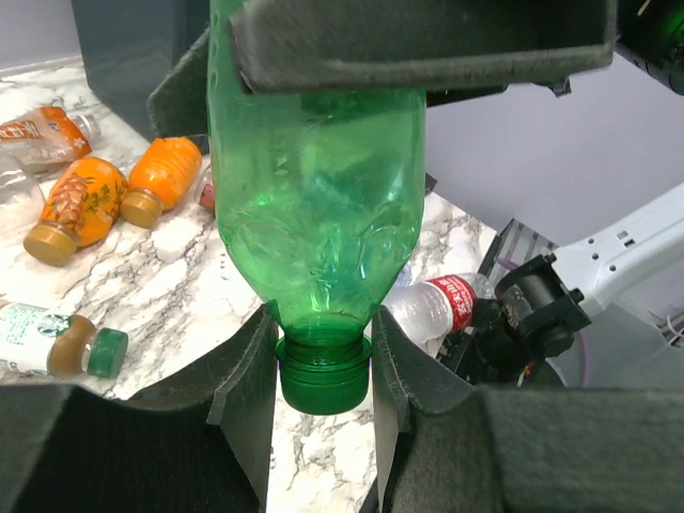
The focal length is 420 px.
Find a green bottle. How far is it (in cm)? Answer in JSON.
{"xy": [319, 173], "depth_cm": 10.4}
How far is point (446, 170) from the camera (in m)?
0.737
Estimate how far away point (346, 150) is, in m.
0.104
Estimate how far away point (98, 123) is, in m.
0.583
